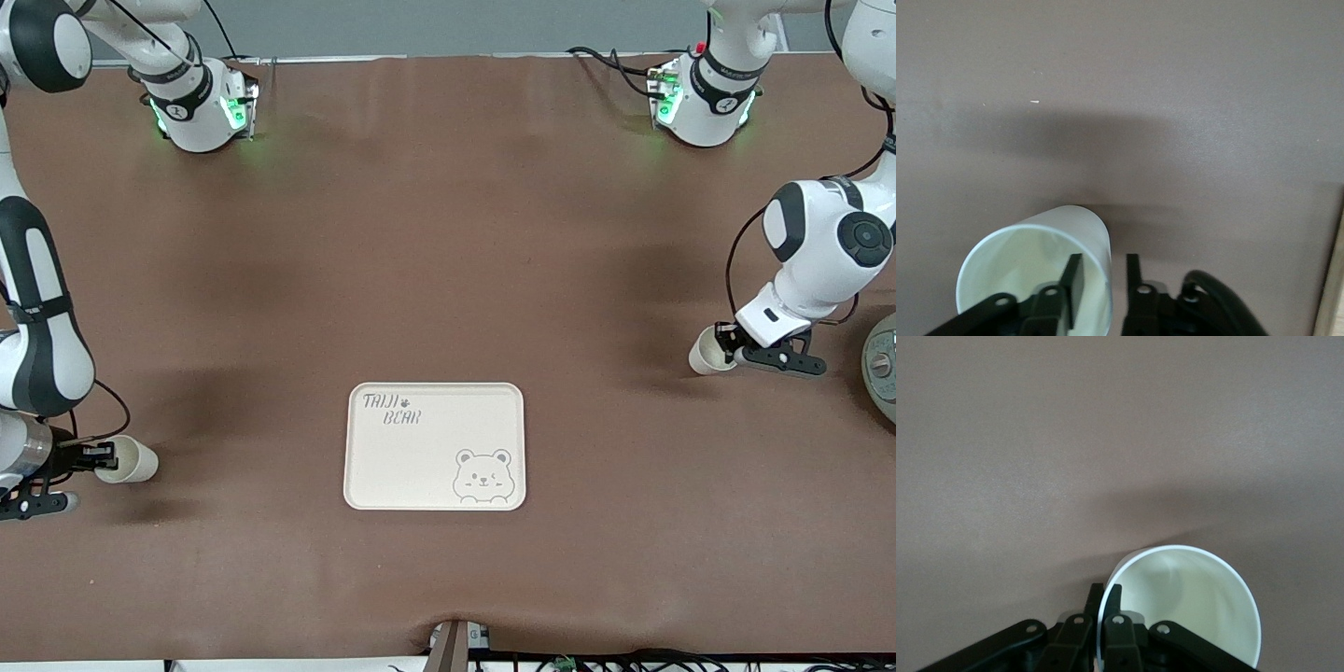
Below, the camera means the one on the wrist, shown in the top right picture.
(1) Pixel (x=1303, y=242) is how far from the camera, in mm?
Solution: Looks like 194 mm.
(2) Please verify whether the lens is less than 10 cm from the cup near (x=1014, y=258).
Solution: No.
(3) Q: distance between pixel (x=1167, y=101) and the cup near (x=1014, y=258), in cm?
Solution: Just about 14.8 cm.
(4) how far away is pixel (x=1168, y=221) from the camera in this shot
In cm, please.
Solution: Roughly 19.9 cm.
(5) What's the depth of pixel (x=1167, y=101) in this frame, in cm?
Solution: Roughly 18.9 cm from the viewpoint.
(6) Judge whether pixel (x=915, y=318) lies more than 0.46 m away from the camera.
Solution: No.
